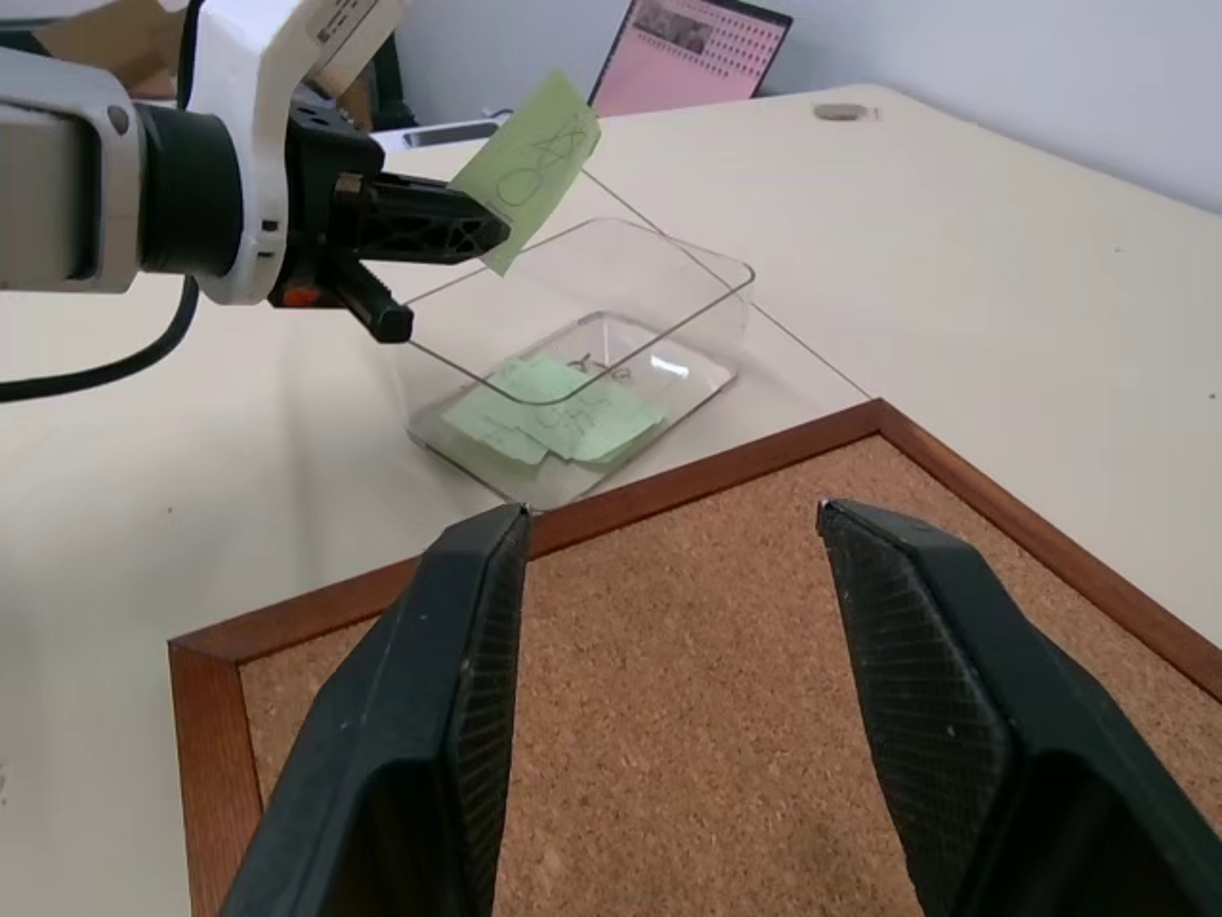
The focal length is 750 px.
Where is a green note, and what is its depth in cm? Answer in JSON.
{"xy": [529, 170], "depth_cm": 29.6}
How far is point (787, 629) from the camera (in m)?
0.239
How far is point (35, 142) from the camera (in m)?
0.177
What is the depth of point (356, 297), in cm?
24.8
